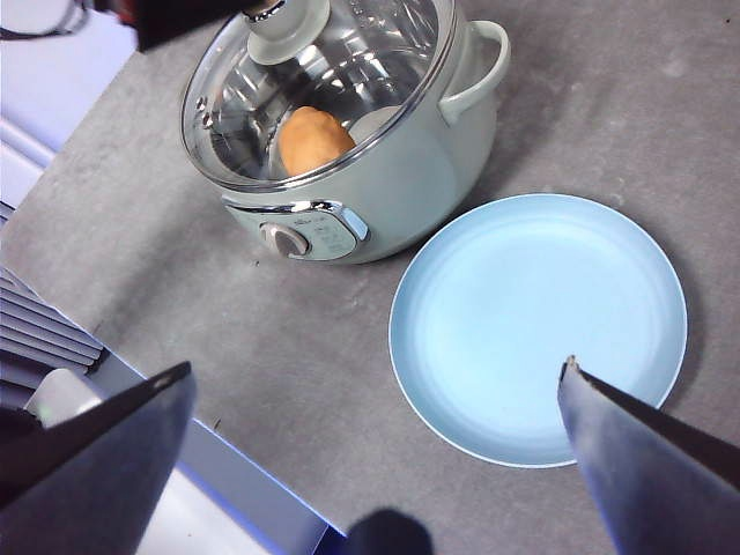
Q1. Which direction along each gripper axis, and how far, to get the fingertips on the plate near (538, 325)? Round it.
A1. 12 cm to the right, 10 cm down, 23 cm forward

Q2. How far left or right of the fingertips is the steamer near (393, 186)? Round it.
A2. 1 cm to the right

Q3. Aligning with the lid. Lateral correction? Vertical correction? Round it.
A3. 3 cm to the left, 8 cm up

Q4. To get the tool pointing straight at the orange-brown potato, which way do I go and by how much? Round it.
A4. 5 cm to the left, 3 cm up

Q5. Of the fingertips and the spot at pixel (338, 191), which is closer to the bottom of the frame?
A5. The fingertips

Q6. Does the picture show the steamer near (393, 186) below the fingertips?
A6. No

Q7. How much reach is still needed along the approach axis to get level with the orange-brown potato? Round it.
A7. About 31 cm

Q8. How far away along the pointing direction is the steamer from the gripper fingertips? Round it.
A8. About 26 cm

